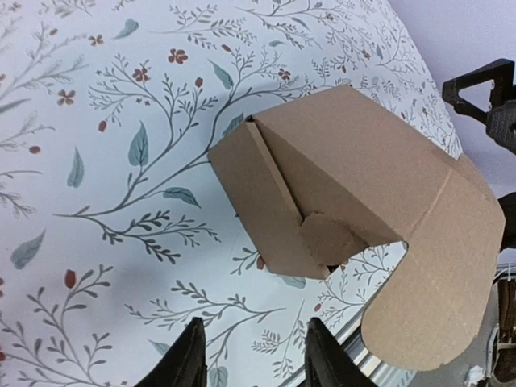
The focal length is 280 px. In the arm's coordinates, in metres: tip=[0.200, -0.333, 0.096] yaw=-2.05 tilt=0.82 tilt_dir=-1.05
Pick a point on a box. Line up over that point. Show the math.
Box: pixel (326, 177)
Going straight down, the gripper lands at: (187, 296)
Offset right in the image ≈ 0.037 m
Offset up in the image ≈ 0.064 m
Image right, in the arm's axes = (cos(yaw), sin(yaw)) = (cos(-2.05), sin(-2.05)) = (-0.461, -0.887)
Image up, in the arm's axes = (-sin(yaw), cos(yaw)) = (0.887, -0.461)
Move = offset right · image right + offset up · image up = 0.037 · (-0.461, -0.887) + 0.064 · (0.887, -0.461) = (0.040, -0.062) m
Target = tip + move = (0.200, -0.333) + (0.040, -0.062) = (0.240, -0.395) m
Distance to move = √(0.040² + (-0.062)²) = 0.074 m
Lined up before moving (within 0.02 m)? 0.074 ≥ 0.02, so no
